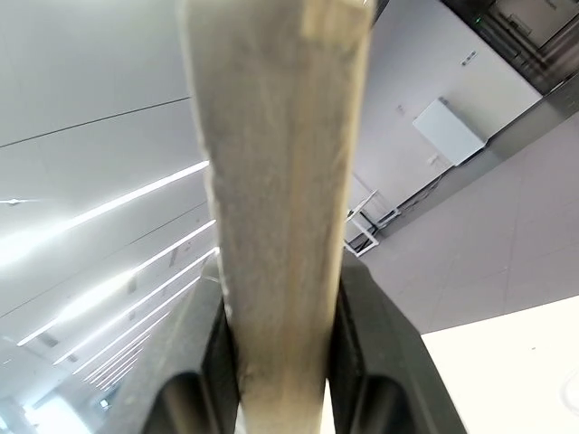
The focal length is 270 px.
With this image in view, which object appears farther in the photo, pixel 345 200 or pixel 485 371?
pixel 485 371

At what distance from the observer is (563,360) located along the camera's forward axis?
0.280 m

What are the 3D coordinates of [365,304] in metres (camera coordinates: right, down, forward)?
(0.017, 0.016, 0.061)

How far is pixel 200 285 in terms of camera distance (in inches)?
2.56

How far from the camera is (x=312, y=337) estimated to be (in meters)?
0.060

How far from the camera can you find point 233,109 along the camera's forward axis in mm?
48

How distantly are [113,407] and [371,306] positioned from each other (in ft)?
0.175

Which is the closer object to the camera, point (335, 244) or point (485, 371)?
point (335, 244)

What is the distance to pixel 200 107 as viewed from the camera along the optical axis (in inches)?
1.90

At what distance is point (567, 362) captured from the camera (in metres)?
0.275

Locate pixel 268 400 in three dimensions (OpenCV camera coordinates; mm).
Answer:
(-5, 41, 67)

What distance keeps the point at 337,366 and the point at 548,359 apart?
373 millimetres

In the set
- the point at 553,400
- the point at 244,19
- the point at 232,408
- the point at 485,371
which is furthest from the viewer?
the point at 485,371

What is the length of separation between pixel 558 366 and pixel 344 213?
0.378m

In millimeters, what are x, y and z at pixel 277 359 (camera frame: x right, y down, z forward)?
(-2, 28, 62)

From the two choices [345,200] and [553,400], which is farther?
[553,400]

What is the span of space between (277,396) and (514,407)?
0.354 meters

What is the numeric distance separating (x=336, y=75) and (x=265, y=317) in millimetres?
48

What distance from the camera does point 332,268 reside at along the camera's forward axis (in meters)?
0.056

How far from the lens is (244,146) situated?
0.050m

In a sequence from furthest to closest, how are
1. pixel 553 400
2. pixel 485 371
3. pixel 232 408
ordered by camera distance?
pixel 485 371 → pixel 553 400 → pixel 232 408

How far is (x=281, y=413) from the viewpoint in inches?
2.73
